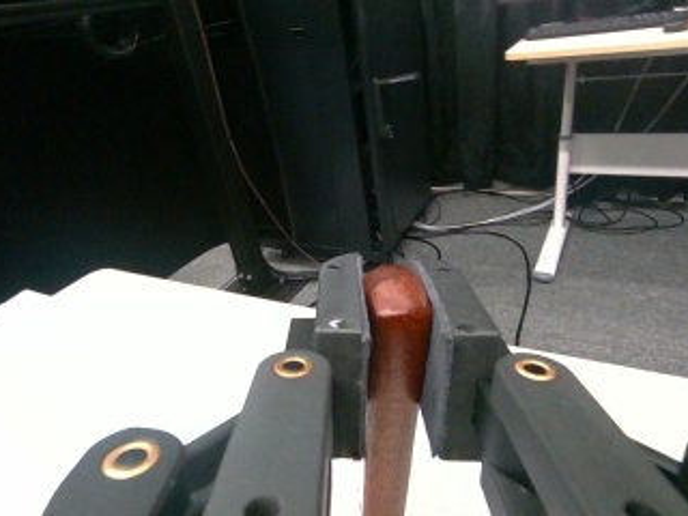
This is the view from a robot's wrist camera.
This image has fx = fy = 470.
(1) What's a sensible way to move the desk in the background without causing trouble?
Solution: Clear the cables first, then lift it.
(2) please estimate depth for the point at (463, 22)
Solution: 1.95 m
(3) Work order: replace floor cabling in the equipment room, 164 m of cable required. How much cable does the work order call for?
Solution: The work order calls for 164 m of cable.
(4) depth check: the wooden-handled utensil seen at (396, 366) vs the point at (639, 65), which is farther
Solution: The point at (639, 65)
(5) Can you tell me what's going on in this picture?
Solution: A dark gripper holds a reddish-brown wooden piece upright over a white surface, with black cabinets, a desk and loose cables on a grey carpet behind it.
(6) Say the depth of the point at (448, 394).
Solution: 0.08 m
